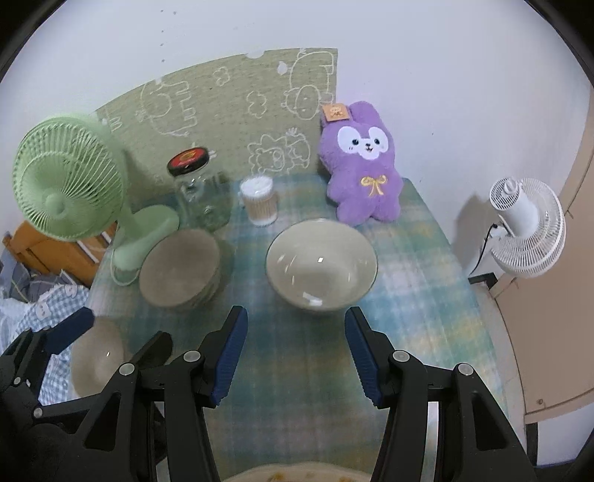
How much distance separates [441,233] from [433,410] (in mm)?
303

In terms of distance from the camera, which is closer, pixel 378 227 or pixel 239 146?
pixel 378 227

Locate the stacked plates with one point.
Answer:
(297, 472)

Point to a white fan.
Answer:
[526,230]

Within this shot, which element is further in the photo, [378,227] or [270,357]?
[378,227]

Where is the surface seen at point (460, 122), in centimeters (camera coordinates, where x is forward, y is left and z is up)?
(35.5, -38.0, 30.3)

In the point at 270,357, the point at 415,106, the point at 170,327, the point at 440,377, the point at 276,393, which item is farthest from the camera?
the point at 415,106

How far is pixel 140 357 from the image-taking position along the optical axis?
91 mm

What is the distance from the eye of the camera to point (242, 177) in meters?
0.467

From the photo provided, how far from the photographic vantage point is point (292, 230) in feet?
0.937

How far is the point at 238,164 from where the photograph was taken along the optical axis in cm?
43.9

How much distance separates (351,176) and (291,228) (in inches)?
5.49

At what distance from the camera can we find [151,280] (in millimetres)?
267

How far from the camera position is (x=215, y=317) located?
0.959 ft

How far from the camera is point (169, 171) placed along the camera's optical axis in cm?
29.8

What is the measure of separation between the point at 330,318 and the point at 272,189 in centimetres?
21.7

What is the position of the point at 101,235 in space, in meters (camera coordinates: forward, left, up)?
(0.520, 0.599, 0.056)

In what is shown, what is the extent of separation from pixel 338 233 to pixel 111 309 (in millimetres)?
402

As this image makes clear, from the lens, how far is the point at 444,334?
0.247 meters
